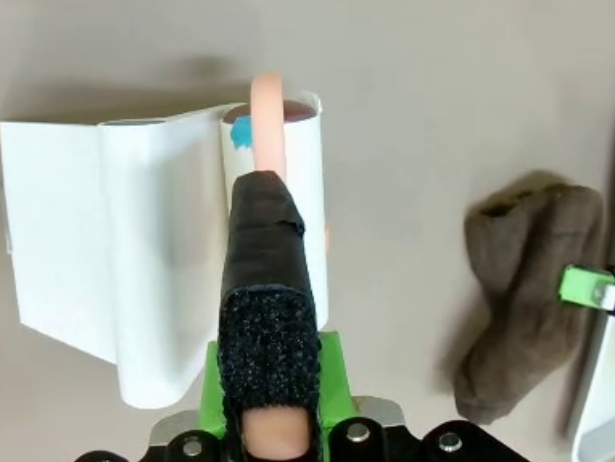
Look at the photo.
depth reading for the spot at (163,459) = 4.2 inches
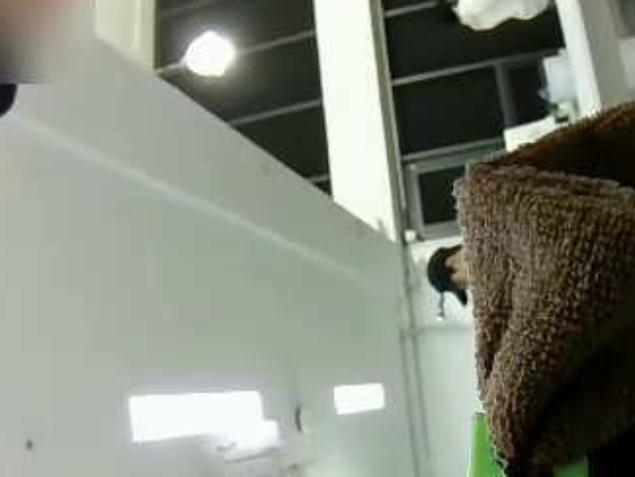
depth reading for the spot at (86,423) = 90.7 inches
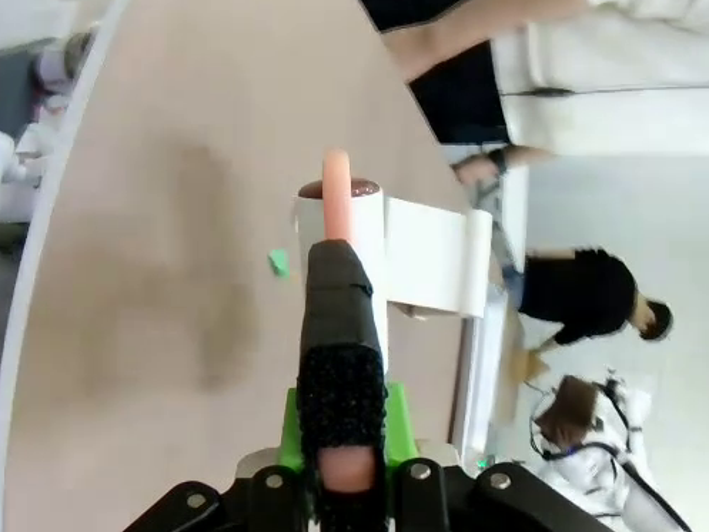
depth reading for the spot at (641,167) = 117.6 inches
